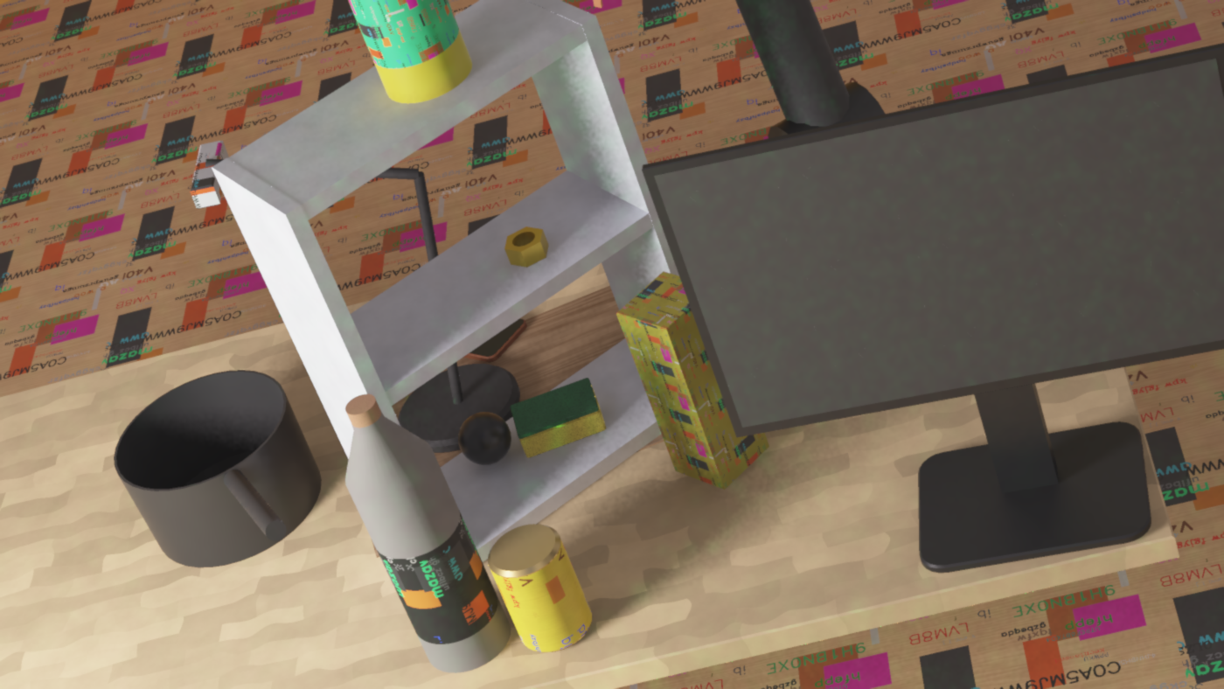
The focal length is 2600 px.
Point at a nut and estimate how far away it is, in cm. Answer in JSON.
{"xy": [526, 247], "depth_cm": 262.0}
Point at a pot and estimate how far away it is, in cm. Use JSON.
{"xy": [208, 446], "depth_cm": 294.2}
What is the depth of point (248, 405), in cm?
291.4
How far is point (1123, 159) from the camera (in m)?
2.250
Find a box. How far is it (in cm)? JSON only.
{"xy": [684, 386], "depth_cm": 257.6}
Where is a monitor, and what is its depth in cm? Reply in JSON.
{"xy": [969, 282], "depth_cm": 234.4}
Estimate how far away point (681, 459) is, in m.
2.674
